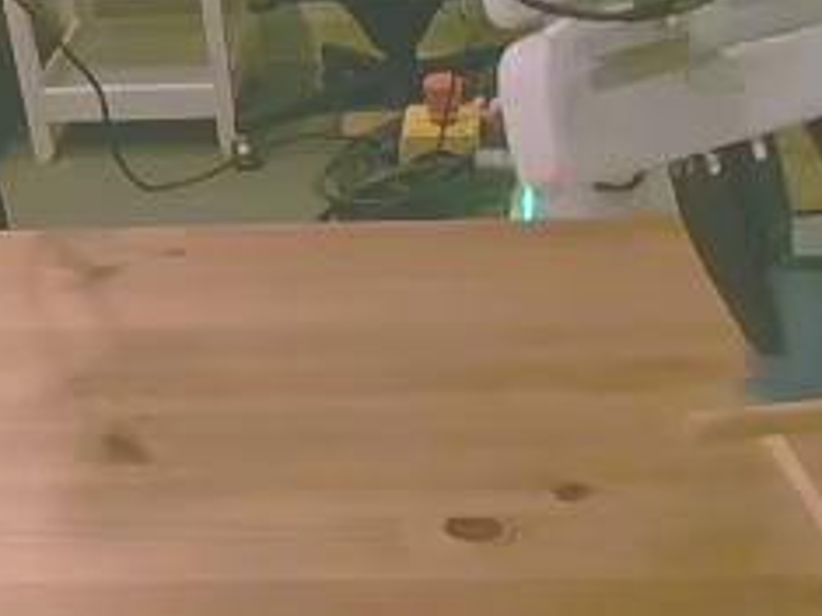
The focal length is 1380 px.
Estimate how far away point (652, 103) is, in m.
0.608
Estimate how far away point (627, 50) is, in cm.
60.8
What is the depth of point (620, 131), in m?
0.601
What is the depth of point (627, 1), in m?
0.594
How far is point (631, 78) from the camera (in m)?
0.605
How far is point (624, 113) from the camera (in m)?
0.602
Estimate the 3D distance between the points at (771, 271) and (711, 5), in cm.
12.4
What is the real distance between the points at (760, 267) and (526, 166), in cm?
12.2
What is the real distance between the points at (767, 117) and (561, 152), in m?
0.111
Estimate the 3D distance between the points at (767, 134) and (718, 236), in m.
0.054
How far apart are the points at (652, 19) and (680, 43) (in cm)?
2.0
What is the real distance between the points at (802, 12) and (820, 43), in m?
0.017
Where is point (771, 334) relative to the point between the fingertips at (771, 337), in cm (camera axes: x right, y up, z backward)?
-0.4, 0.2, 1.3
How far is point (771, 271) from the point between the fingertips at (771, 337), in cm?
3.3
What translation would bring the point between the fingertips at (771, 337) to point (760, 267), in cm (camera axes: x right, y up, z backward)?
-0.8, 3.2, 1.4
